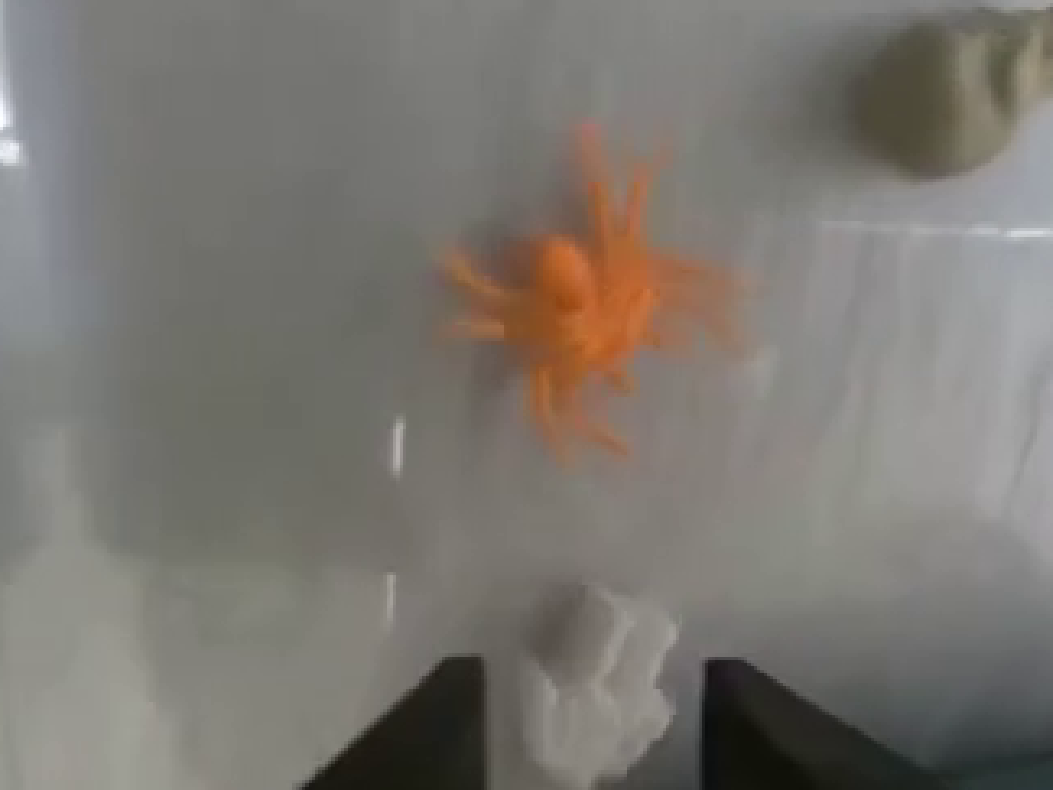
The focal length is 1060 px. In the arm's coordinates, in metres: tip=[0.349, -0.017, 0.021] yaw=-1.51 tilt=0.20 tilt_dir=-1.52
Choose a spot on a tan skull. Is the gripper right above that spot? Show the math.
Tan skull: at (963, 82)
Spot straight below the gripper: (559, 620)
Offset right in the picture ≈ 0.040 m
Offset up in the picture ≈ 0.062 m
Picture right, in the arm's axes = (cos(yaw), sin(yaw)) = (cos(-1.51), sin(-1.51)) = (0.061, -0.998)
Picture up, in the arm's axes = (-sin(yaw), cos(yaw)) = (0.998, 0.061)
Move = offset right × picture right + offset up × picture up = 0.040 × (0.061, -0.998) + 0.062 × (0.998, 0.061) = (0.064, -0.036) m
New position = tip + move = (0.349, -0.017) + (0.064, -0.036) = (0.413, -0.053) m
Length of the move = √(0.064² + (-0.036)²) = 0.073 m
Lined up (within 0.02 m)? 0.073 ≥ 0.02, so no
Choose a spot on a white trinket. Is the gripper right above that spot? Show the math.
White trinket: at (589, 684)
Spot straight below the gripper: (559, 620)
Offset right in the picture ≈ 0.004 m
Offset up in the picture ≈ -0.009 m
Picture right, in the arm's axes = (cos(yaw), sin(yaw)) = (cos(-1.51), sin(-1.51)) = (0.061, -0.998)
Picture up, in the arm's axes = (-sin(yaw), cos(yaw)) = (0.998, 0.061)
Move = offset right × picture right + offset up × picture up = 0.004 × (0.061, -0.998) + (-0.009) × (0.998, 0.061) = (-0.009, -0.005) m
New position = tip + move = (0.349, -0.017) + (-0.009, -0.005) = (0.340, -0.022) m
Length of the move = √((-0.009)² + (-0.005)²) = 0.010 m
Lined up (within 0.02 m)? 0.010 < 0.02, so yes
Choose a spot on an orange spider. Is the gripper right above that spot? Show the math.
Orange spider: at (576, 303)
Spot straight below the gripper: (559, 620)
Offset right in the picture ≈ 0.000 m
Offset up in the picture ≈ 0.039 m
Picture right, in the arm's axes = (cos(yaw), sin(yaw)) = (cos(-1.51), sin(-1.51)) = (0.061, -0.998)
Picture up, in the arm's axes = (-sin(yaw), cos(yaw)) = (0.998, 0.061)
Move = offset right × picture right + offset up × picture up = 0.000 × (0.061, -0.998) + 0.039 × (0.998, 0.061) = (0.039, 0.002) m
New position = tip + move = (0.349, -0.017) + (0.039, 0.002) = (0.388, -0.015) m
Length of the move = √(0.039² + 0.002²) = 0.039 m
Lined up (within 0.02 m)? 0.039 ≥ 0.02, so no
